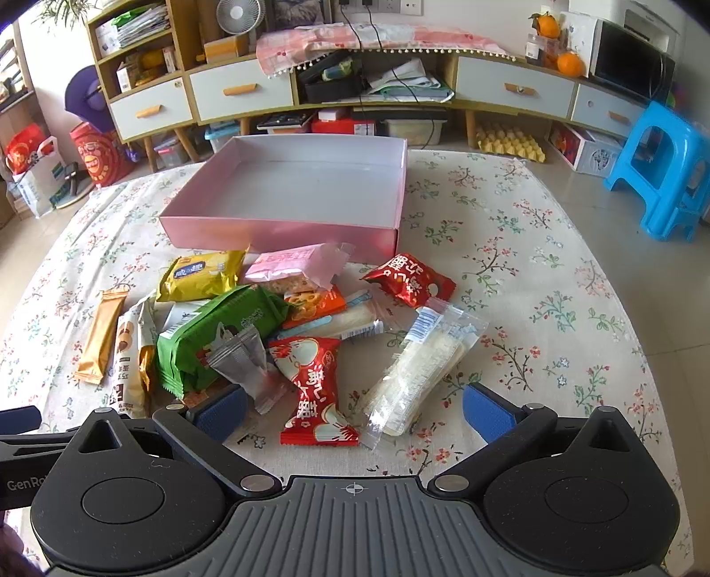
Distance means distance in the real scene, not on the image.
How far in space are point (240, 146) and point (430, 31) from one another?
2.887ft

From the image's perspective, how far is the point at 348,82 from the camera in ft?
2.952

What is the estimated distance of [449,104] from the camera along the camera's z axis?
94.0cm

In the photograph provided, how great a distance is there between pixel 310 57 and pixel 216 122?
0.424 metres

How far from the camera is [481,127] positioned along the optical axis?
1.125 meters

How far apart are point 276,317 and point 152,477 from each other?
0.192 m

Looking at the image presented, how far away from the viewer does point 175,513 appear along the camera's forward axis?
43mm

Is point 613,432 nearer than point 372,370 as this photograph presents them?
Yes

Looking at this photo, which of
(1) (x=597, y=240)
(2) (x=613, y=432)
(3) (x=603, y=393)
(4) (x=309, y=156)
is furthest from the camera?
(1) (x=597, y=240)

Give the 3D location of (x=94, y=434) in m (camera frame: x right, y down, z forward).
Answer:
(-0.072, 0.035, 0.065)

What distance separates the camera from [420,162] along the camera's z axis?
42.9 centimetres

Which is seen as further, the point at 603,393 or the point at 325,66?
the point at 325,66

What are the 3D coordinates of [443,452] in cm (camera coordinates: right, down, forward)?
(5.8, 9.7, 20.1)

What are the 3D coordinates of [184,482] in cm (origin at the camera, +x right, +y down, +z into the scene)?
(-3.4, 3.5, 5.2)

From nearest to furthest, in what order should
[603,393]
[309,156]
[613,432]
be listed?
[613,432], [603,393], [309,156]

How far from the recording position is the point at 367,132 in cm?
105.6

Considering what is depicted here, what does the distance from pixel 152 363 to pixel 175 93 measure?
116.9 centimetres

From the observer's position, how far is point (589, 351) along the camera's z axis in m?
0.237

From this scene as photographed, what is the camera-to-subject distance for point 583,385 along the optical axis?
22.0 cm

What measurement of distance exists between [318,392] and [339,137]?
0.339 m

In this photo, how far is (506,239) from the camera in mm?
328

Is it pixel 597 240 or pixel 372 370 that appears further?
pixel 597 240

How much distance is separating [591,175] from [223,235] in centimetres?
141.7
